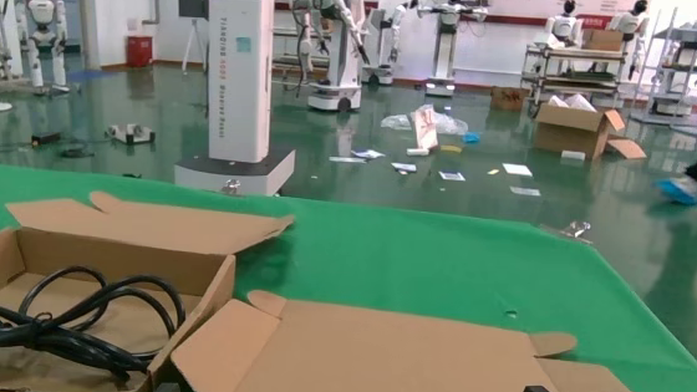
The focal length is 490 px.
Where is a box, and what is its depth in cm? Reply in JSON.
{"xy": [184, 247], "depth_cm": 51.8}
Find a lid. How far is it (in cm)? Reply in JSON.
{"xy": [152, 225], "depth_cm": 62.7}
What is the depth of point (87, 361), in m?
0.379
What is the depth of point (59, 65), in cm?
546.8
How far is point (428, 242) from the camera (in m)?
0.684
